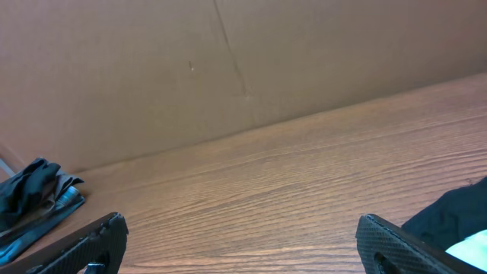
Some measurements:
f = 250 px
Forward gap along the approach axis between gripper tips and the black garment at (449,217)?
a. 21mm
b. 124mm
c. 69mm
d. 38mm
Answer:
b. 124mm
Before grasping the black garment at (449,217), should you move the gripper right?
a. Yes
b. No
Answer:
a. Yes
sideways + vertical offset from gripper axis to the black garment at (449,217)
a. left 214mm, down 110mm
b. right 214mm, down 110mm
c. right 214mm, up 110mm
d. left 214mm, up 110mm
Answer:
b. right 214mm, down 110mm
